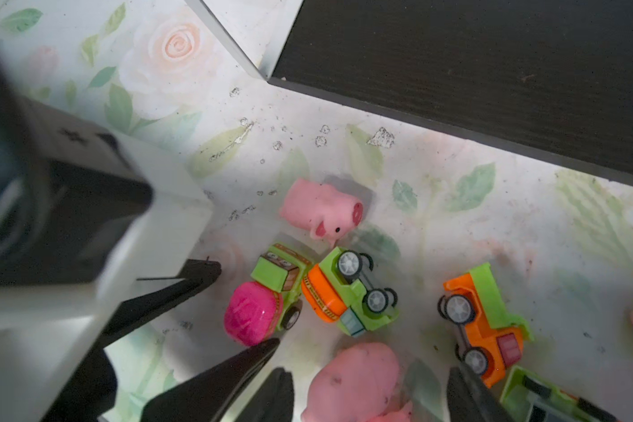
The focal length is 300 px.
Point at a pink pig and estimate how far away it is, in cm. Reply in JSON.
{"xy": [318, 209], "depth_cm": 17.7}
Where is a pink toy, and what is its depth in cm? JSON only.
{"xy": [351, 390], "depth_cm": 14.0}
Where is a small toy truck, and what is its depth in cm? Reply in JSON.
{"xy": [491, 331], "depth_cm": 13.7}
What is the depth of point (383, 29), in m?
0.20
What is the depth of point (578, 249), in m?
0.16
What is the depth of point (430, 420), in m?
0.16
